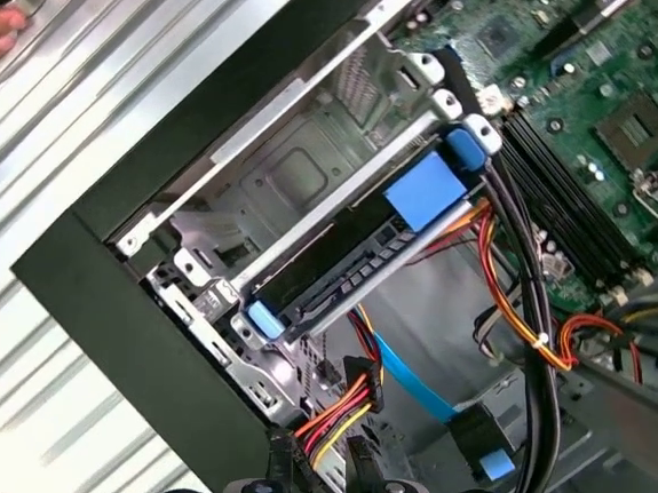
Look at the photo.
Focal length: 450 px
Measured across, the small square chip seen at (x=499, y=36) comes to 0.022 m.
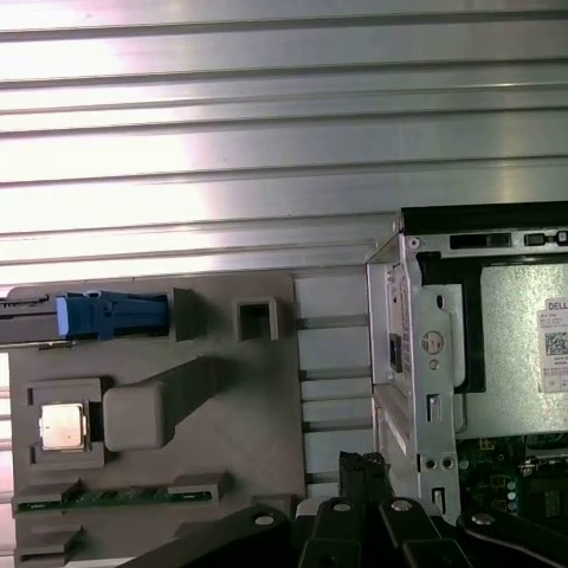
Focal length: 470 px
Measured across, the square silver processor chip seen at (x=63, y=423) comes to 0.034 m.
